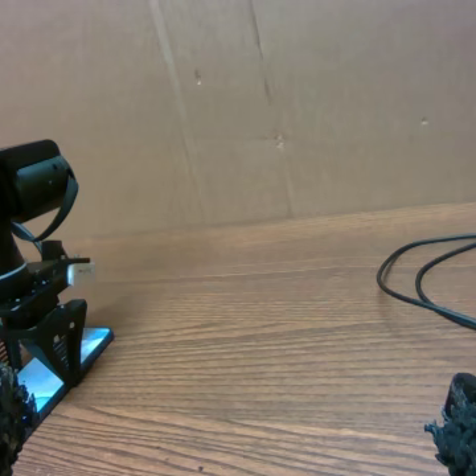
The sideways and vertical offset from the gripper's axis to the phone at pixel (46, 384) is 186 millimetres left and 227 millimetres down.
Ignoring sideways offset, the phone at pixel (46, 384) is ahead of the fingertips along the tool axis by 239 millimetres.
